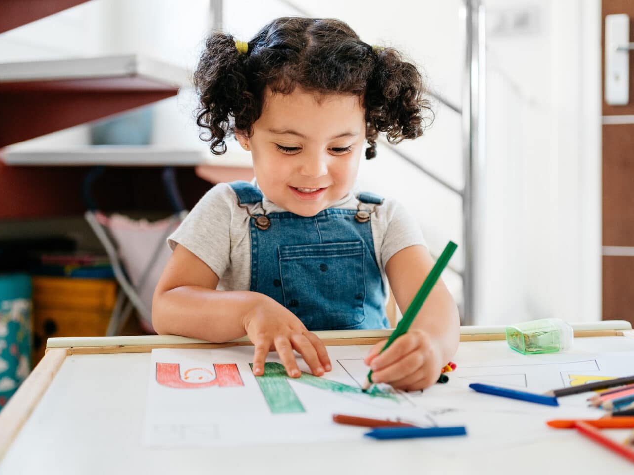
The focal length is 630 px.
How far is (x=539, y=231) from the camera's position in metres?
2.22

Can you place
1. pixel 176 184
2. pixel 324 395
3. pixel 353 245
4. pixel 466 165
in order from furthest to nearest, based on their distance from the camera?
pixel 176 184 → pixel 466 165 → pixel 353 245 → pixel 324 395

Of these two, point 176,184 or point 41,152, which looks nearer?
point 41,152

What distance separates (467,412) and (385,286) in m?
0.48

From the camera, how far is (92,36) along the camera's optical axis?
2.47m

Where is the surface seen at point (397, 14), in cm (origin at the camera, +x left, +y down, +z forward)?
(-28, -78, 220)

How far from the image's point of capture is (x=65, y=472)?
1.14ft

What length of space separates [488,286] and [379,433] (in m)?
1.92

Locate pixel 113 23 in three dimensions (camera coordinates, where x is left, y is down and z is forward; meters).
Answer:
(0.83, -0.87, 2.58)

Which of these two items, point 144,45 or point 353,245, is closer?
point 353,245

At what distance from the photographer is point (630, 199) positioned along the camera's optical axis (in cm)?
201

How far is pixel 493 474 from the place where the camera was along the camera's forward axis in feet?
1.15

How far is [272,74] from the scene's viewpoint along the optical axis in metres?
0.78

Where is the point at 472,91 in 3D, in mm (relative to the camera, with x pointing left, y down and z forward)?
(-330, -311, 1338)

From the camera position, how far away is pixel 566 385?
0.52 m

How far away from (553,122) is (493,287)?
0.60 metres

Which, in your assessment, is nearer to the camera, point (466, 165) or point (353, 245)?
point (353, 245)

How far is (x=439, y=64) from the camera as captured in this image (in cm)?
218

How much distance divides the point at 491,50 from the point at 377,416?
1.96 m

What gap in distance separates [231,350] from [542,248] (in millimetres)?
1809

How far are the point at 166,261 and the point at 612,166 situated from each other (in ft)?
4.69

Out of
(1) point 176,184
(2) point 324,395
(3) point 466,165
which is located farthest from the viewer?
(1) point 176,184

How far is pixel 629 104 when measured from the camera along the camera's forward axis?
198cm
